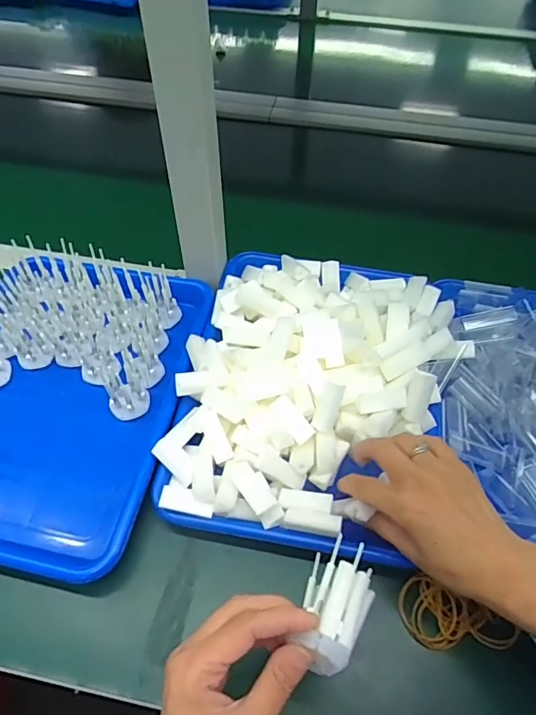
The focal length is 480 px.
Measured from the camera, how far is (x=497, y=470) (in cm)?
44.3

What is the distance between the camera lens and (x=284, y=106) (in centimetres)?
135.0

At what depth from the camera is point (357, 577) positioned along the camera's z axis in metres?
0.31

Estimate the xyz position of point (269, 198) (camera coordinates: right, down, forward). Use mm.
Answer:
(7, -678, 2072)

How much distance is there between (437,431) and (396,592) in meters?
0.15

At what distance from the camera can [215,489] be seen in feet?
1.35

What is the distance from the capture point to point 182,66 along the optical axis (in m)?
0.38

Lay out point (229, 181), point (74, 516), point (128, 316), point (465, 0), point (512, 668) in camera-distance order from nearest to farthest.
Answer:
point (512, 668), point (74, 516), point (128, 316), point (465, 0), point (229, 181)

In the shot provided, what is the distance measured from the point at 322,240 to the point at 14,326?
5.500 ft

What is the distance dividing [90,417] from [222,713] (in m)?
0.31

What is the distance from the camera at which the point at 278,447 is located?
427 mm

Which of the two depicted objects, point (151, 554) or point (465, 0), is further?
point (465, 0)

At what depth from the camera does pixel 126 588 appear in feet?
1.32

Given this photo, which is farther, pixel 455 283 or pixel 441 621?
pixel 455 283

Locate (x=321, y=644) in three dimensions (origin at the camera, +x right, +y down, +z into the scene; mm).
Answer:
(31, 167, 283)

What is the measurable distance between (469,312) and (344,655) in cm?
40.5

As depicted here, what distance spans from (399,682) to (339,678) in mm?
45

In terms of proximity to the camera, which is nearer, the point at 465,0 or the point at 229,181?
the point at 465,0

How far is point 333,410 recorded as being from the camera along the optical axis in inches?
17.15

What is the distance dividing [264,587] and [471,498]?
179mm

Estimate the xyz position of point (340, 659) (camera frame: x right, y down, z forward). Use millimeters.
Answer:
(43, 178, 286)

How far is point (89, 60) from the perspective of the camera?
1391mm

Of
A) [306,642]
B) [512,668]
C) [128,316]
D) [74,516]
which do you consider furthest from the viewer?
[128,316]
